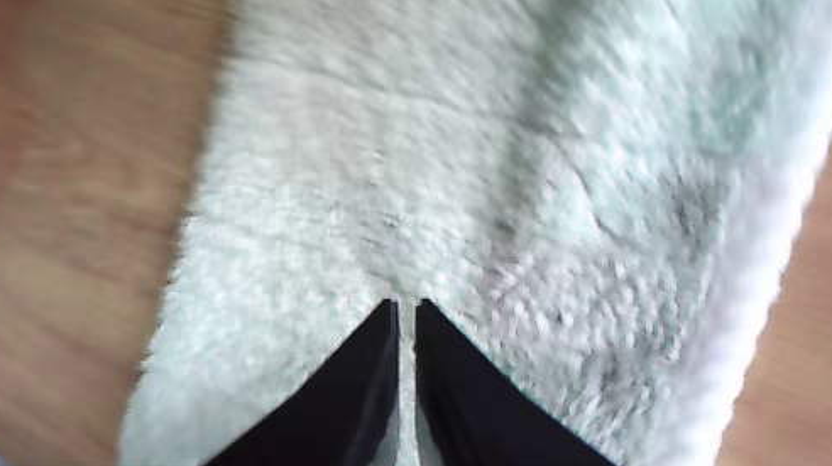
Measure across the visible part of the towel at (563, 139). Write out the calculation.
True span ≈ 14.1 cm
Opposite edges: (227, 55), (805, 200)
Span in pixels = sqrt((805 - 227)^2 + (200 - 55)^2) = 596 px
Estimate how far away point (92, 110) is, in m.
0.234
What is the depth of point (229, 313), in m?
0.194
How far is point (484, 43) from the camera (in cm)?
16.6
